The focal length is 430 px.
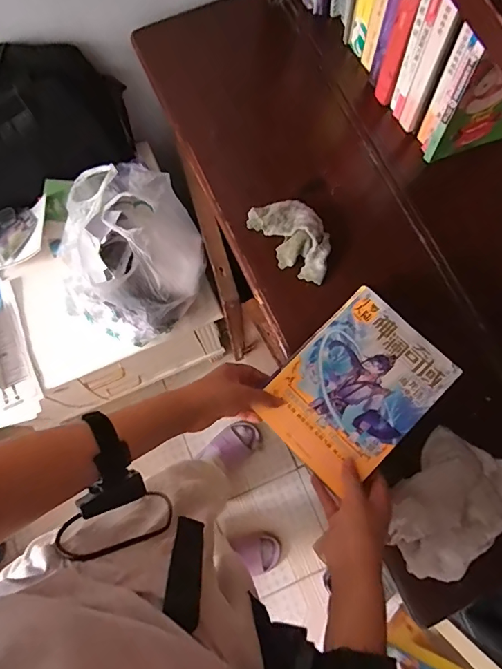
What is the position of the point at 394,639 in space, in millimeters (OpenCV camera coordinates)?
(409, 869, 1233)

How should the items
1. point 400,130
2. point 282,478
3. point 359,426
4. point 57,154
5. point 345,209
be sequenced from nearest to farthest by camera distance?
1. point 359,426
2. point 345,209
3. point 400,130
4. point 57,154
5. point 282,478

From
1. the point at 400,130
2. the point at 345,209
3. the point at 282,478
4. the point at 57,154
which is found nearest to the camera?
the point at 345,209

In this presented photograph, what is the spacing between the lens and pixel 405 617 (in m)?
1.241

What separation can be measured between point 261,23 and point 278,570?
1352 mm

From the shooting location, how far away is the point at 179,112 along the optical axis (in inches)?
29.65

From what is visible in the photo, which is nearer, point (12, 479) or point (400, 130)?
point (12, 479)

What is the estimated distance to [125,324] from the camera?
0.849 m

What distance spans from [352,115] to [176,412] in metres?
0.585

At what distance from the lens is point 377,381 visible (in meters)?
0.571

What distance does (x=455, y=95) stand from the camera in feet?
1.897

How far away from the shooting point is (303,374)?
0.579 metres

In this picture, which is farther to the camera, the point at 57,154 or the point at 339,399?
the point at 57,154

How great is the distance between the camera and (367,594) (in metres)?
0.414

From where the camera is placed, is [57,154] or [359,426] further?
[57,154]

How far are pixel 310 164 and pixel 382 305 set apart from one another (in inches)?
15.89

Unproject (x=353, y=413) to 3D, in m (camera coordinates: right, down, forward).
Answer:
(0.133, 0.103, 0.561)

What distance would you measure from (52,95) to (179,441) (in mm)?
1009

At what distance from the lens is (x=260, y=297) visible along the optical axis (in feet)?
2.113

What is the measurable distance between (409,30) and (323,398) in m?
0.515

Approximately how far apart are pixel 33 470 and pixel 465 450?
51.2cm

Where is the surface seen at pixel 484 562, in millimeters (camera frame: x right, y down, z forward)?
(294, 287, 546)

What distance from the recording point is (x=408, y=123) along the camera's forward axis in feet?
2.248
